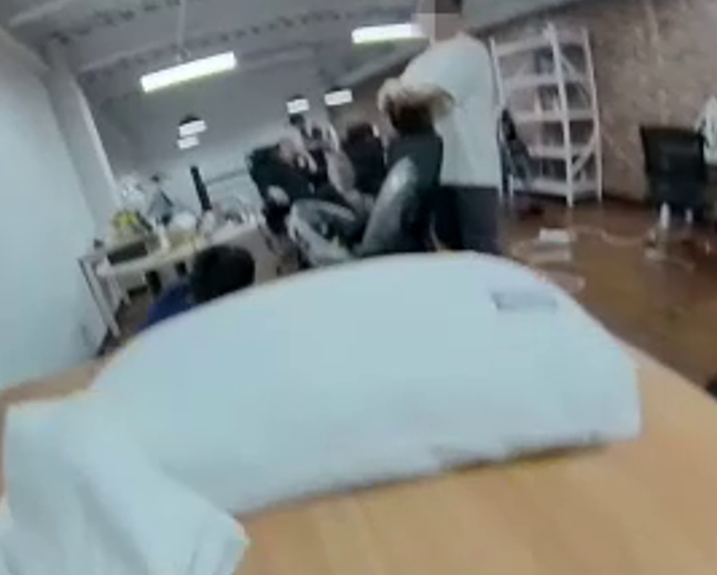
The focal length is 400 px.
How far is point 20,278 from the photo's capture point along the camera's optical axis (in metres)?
1.72

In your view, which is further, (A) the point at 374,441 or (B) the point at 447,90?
(B) the point at 447,90

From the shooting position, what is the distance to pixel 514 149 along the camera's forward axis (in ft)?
16.00

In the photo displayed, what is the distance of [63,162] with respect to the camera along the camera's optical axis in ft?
10.44

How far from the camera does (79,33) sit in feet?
11.65

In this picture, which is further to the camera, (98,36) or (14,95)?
(98,36)

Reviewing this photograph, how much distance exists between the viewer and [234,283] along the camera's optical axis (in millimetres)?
1283

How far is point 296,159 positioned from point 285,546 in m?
3.89

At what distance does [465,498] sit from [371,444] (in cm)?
10.8

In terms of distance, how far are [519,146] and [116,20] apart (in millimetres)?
4547

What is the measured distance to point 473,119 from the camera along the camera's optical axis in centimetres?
181.6

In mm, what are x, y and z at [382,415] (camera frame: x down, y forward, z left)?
(113, 369, -26)

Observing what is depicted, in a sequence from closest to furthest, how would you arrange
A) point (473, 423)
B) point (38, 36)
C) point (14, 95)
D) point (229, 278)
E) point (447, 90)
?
point (473, 423)
point (229, 278)
point (447, 90)
point (14, 95)
point (38, 36)

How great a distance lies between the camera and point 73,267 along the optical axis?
2.68 metres

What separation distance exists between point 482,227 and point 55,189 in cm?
313.9

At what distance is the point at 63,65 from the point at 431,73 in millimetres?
3965

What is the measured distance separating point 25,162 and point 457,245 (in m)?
2.84

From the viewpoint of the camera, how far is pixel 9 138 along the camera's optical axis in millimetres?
2085

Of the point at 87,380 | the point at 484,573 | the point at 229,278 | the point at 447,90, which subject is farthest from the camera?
the point at 447,90

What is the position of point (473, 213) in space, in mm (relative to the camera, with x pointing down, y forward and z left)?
(-328, 1941, -513)

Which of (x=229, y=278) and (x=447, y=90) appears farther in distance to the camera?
(x=447, y=90)

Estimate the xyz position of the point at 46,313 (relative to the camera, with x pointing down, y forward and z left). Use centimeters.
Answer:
(7.0, 194.6, 182.2)

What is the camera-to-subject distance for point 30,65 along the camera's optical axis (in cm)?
284.0
